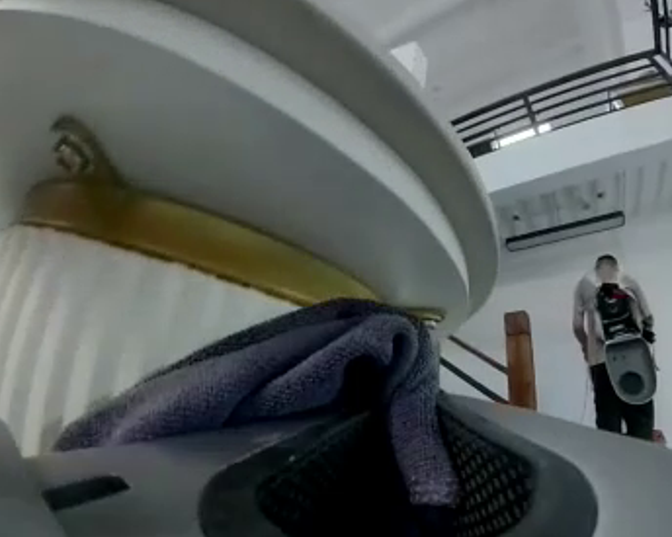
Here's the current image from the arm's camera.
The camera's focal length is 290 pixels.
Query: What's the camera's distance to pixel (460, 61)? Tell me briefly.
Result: The camera depth at pixel (460, 61) is 3.2 m.
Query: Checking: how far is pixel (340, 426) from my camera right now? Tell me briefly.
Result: The depth of pixel (340, 426) is 0.1 m.
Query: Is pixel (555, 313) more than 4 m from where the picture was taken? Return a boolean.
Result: false
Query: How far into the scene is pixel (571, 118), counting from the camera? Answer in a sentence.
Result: From the viewpoint of this photo, pixel (571, 118) is 2.2 m away.
